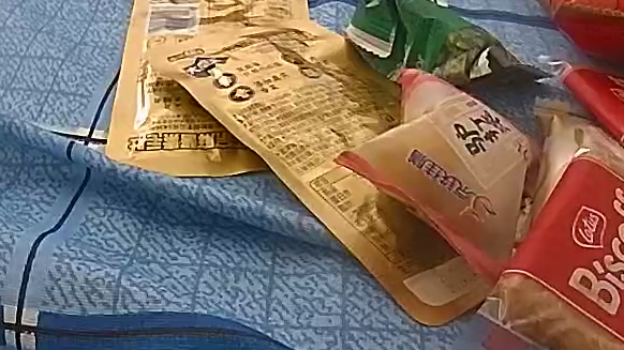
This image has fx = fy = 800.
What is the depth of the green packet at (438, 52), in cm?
25.6
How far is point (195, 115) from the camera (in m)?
0.227
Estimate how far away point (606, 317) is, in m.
0.160
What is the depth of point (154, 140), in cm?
21.8
